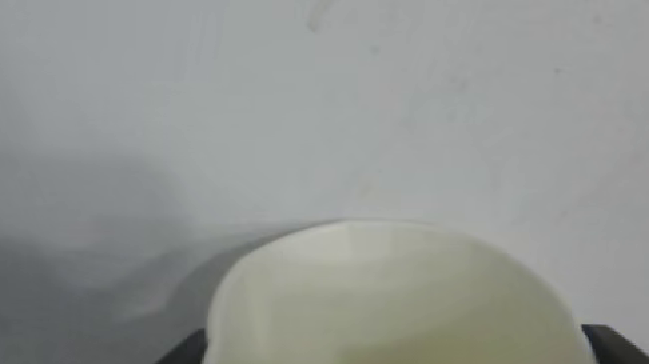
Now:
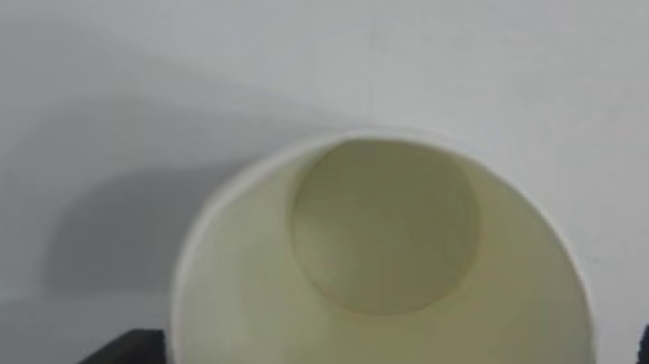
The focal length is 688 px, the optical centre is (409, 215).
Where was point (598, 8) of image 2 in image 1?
[270, 161]
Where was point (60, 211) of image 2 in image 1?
out of view
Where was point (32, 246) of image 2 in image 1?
out of view
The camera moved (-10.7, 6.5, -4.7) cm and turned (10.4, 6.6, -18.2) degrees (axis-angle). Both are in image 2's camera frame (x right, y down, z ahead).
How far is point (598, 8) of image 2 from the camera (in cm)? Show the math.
Same point in image 1: (270, 161)
Lens distortion: small
With the camera's turn undone = (270, 161) rotated by (-10.4, -6.6, 18.2) degrees = (192, 230)
Disparity in x = 192 - 598 = -406 px
Pixels from centre = 192 - 409 = -217 px
Depth = (focal length * move right - pixels from centre * move ahead) / disparity = (688 * (-10.7) - (-217) * (-4.7)) / (-406) = (-7361.6 - 1019.9) / (-406) = -8381.5 / (-406) = 20.6 cm
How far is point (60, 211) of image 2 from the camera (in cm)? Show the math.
Same point in image 1: out of view, so can't triangulate
Estimated depth ≈ 21.0 cm
